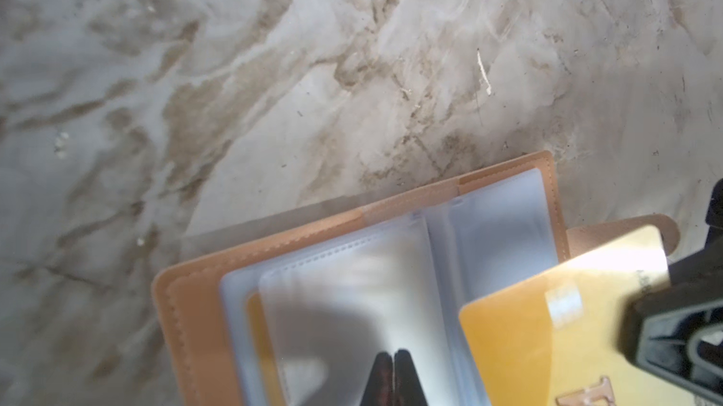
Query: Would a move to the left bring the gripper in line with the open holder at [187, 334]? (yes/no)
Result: yes
